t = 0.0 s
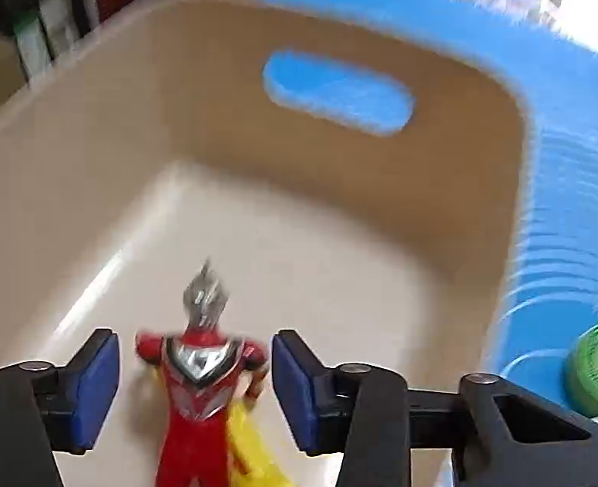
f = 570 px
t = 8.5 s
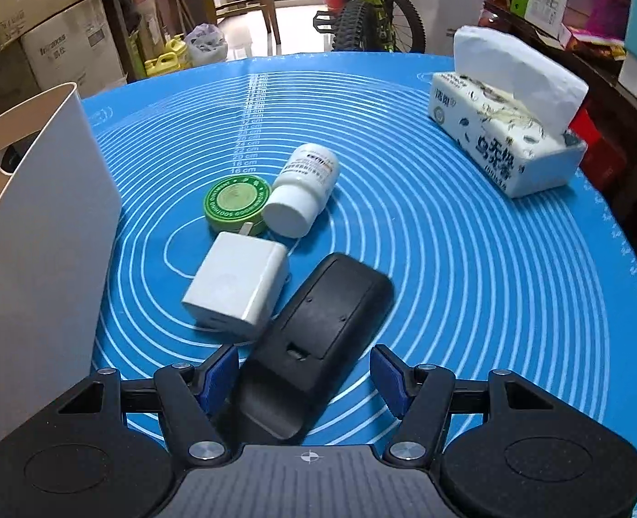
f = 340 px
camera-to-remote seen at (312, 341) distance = 162 mm
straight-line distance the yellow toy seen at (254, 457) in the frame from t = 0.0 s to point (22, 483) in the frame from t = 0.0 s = 173 mm
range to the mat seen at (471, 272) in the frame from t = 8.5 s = 204 mm
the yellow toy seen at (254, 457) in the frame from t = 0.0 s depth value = 223 mm
